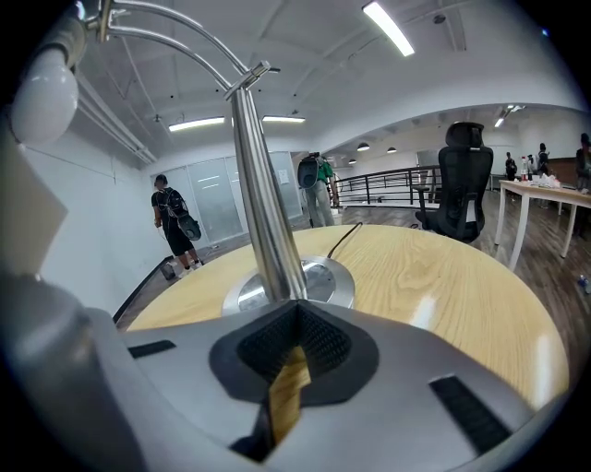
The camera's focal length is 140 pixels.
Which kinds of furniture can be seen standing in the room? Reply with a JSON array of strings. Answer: ["round table", "office chair", "long table"]
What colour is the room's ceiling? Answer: White
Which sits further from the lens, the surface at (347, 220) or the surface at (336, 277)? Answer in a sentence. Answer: Between the surface at (347, 220) and the surface at (336, 277), the one that lies farther from the camera is the surface at (347, 220).
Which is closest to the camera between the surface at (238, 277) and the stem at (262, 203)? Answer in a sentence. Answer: Comparing the surface at (238, 277) with the stem at (262, 203), the nearer to the camera is the stem at (262, 203).
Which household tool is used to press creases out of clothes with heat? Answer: An iron
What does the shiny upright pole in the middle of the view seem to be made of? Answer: Polished metal
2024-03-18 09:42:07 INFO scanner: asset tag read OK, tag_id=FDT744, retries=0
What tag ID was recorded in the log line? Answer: The recorded tag ID was FDT744.
